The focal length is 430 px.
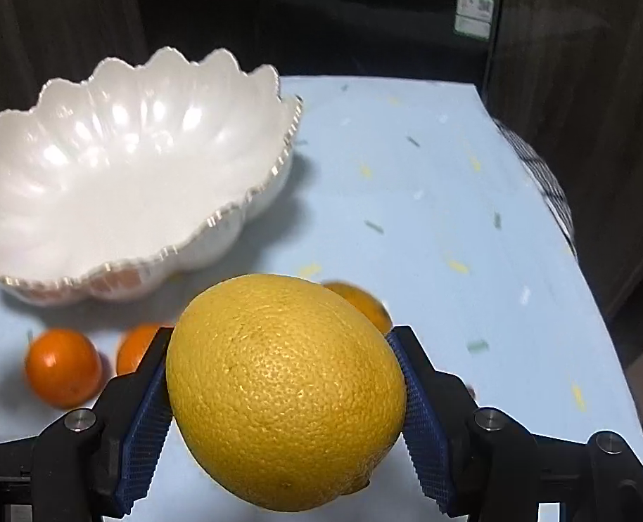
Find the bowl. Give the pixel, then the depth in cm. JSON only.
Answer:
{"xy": [109, 173], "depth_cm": 34.0}

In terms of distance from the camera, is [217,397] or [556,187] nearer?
[217,397]

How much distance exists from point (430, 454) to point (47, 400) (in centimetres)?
20.8

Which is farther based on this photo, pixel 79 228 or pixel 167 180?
pixel 167 180

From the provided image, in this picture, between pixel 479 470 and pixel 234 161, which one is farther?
pixel 234 161

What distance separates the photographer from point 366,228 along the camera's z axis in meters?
0.30

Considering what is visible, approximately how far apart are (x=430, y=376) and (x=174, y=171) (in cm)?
30.8

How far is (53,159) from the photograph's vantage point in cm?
33.3

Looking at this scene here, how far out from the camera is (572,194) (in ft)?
1.72

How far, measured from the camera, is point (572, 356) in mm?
225

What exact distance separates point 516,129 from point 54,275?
0.53m

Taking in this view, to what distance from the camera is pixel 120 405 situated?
0.08 m

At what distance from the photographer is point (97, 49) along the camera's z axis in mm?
622

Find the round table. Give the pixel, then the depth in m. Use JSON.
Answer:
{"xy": [418, 187], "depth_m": 0.331}

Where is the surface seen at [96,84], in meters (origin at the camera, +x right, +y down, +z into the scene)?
(-0.217, -0.169, 0.353)

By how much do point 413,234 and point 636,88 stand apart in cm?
36.5

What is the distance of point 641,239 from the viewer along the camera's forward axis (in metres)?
0.51

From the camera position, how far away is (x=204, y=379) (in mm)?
81

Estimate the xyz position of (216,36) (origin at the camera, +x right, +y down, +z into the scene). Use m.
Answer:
(-0.162, -0.354, 0.603)

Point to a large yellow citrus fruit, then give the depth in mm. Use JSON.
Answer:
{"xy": [286, 390], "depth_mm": 76}
